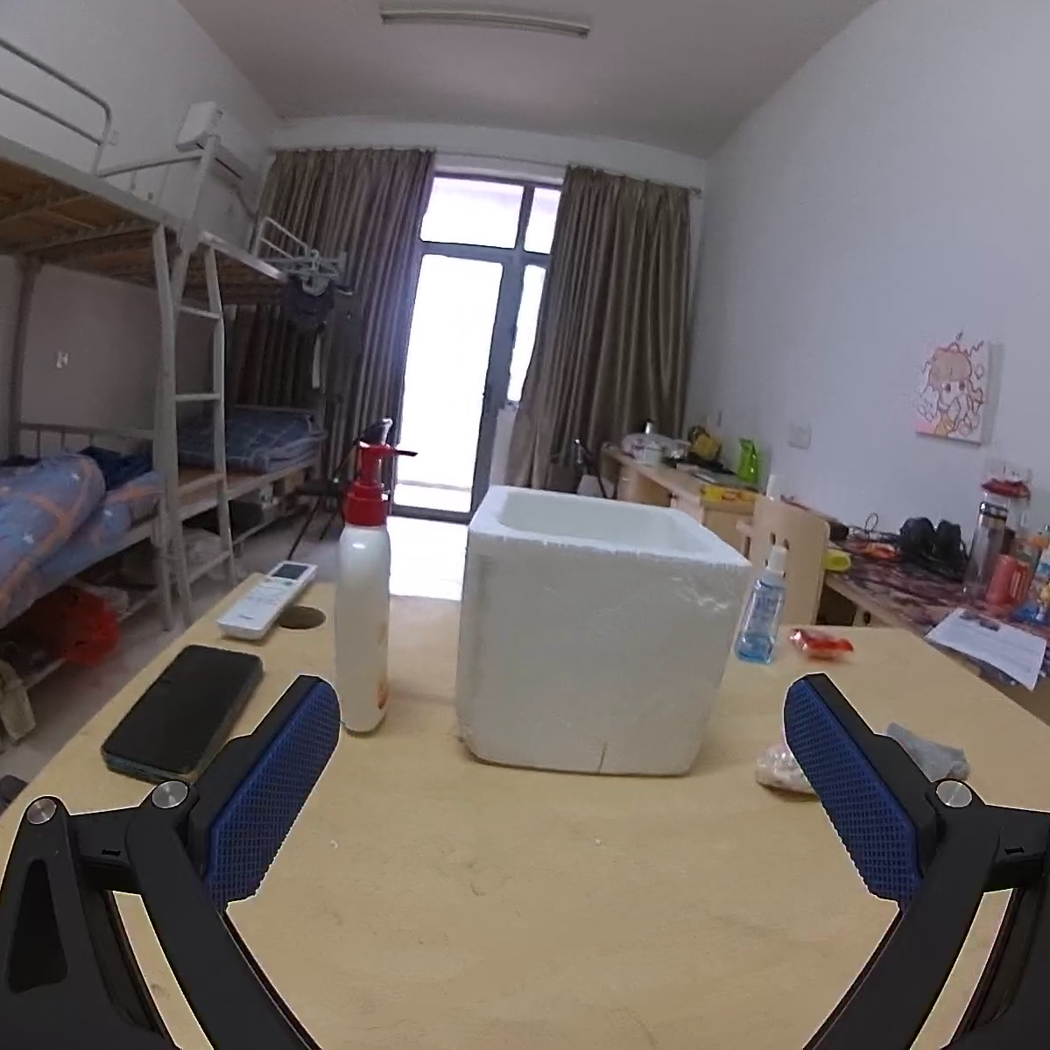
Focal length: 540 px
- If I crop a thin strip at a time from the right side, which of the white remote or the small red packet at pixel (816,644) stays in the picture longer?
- the white remote
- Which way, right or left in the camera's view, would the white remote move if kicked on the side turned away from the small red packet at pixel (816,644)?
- right
